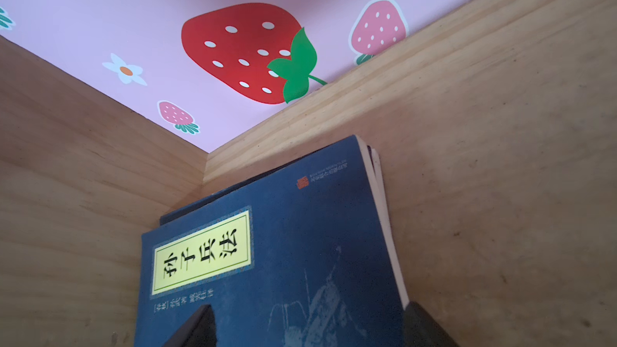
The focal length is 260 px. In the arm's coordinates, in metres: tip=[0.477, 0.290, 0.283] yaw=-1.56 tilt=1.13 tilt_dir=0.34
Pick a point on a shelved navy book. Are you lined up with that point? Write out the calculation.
Shelved navy book: at (283, 259)
Spot straight below the gripper: (343, 326)
Gap right in the picture ≈ -0.032 m
Gap up in the picture ≈ 0.030 m
Picture right, in the arm's axes = (cos(yaw), sin(yaw)) = (cos(-1.56), sin(-1.56)) = (0.011, -1.000)
Picture up, in the arm's axes = (-sin(yaw), cos(yaw)) = (1.000, 0.011)
Move = gap right × picture right + gap up × picture up = -0.032 × (0.011, -1.000) + 0.030 × (1.000, 0.011) = (0.030, 0.032) m
Target = tip + move = (0.477, 0.290) + (0.030, 0.032) = (0.507, 0.322) m
Distance to move = √(0.030² + 0.032²) = 0.044 m
Lined up (within 0.02 m)? 0.044 ≥ 0.02, so no
